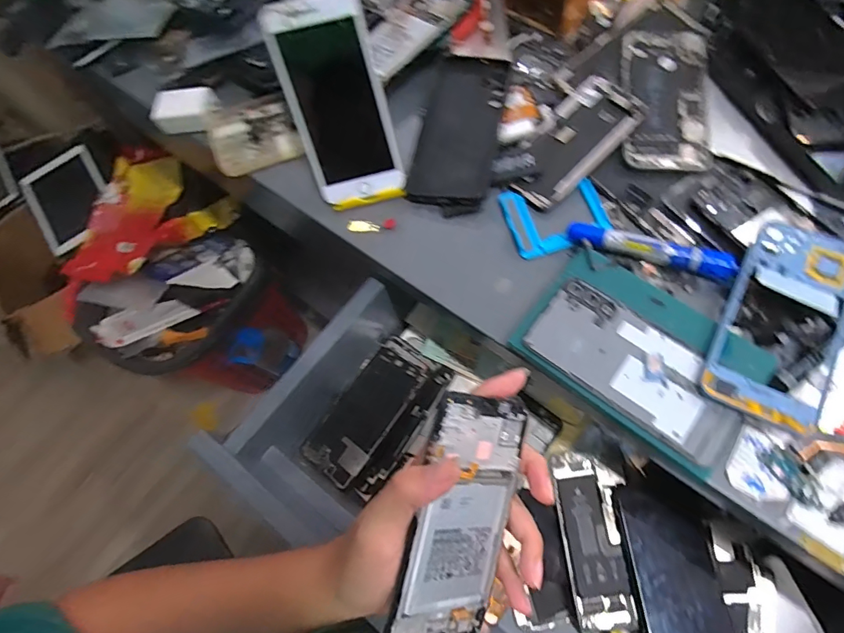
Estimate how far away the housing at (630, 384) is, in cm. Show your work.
Edge pixels: (547, 305), (734, 437)
Physical size across the line of sight ≈ 17.0 cm
Apparent size = √((734 - 547)² + (437 - 305)²) = 229 px
Focal length ≈ 450 px
Distance from the camera = focal length · physical size / apparent size = 450 · 17.0 / 229 = 33.4 cm
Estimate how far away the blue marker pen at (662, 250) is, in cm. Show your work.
Edge pixels: (568, 226), (737, 272)
Physical size across the line of sight ≈ 14.4 cm
Apparent size = √((737 - 568)² + (272 - 226)²) = 175 px
Distance from the camera = focal length · physical size / apparent size = 450 · 14.4 / 175 = 37.0 cm
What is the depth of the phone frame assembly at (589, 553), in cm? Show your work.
Edge pixels: (582, 454), (605, 631)
Physical size across the line of sight ≈ 17.1 cm
Apparent size = √((605 - 582)² + (631 - 454)²) = 178 px
Distance from the camera = focal length · physical size / apparent size = 450 · 17.1 / 178 = 43.2 cm
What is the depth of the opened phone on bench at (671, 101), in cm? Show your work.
Edge pixels: (665, 31), (667, 172)
Physical size across the line of sight ≈ 13.1 cm
Apparent size = √((667 - 665)² + (172 - 31)²) = 141 px
Distance from the camera = focal length · physical size / apparent size = 450 · 13.1 / 141 = 41.8 cm
